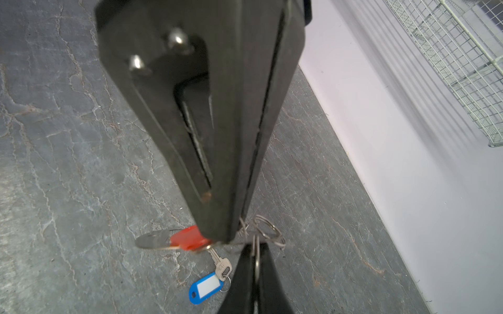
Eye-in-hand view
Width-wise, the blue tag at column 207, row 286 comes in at 2.4 centimeters.
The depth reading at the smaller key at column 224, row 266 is 25.3 centimeters.
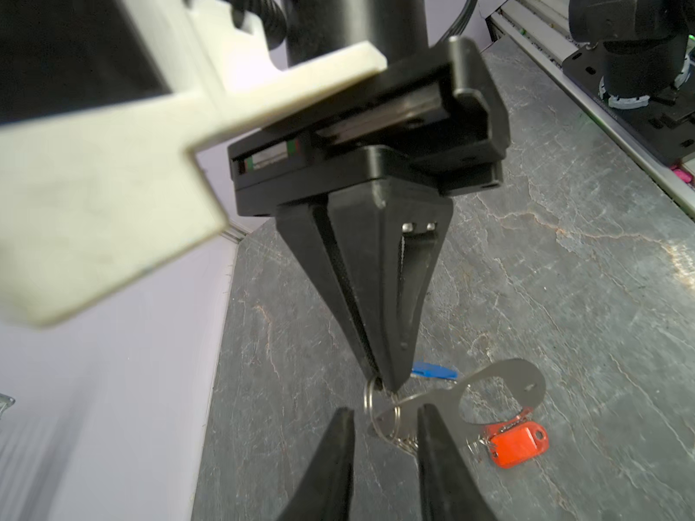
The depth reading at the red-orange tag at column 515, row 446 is 24.6 centimeters.
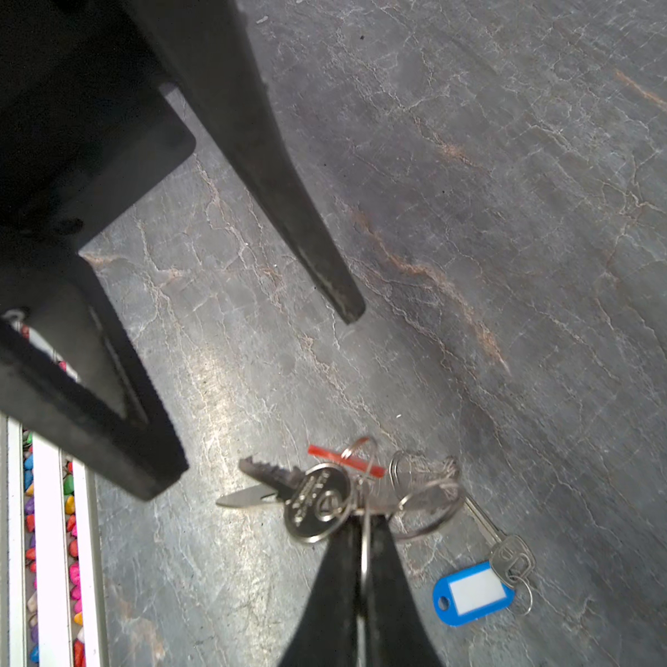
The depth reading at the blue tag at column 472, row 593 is 21.4 centimeters.
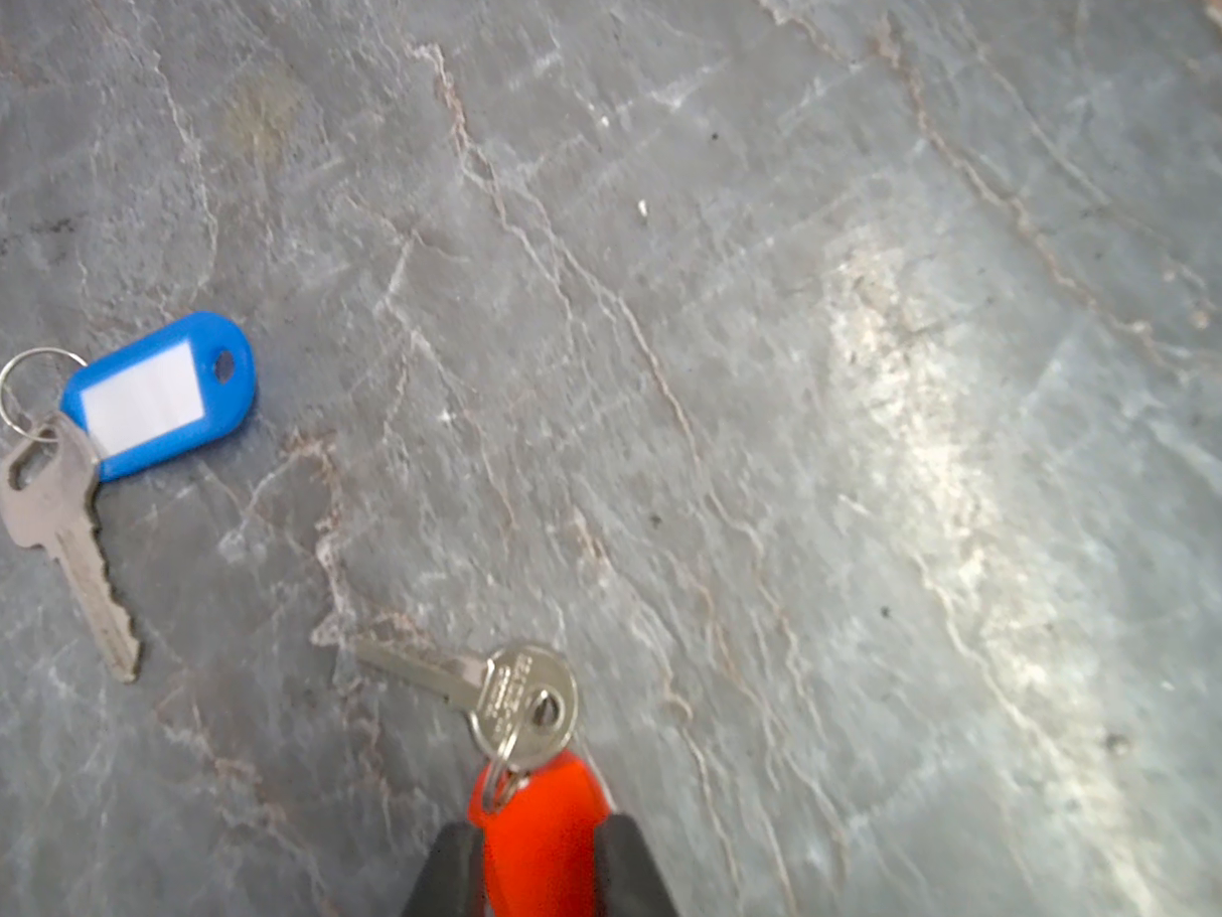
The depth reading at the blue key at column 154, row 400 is 12.9 centimeters.
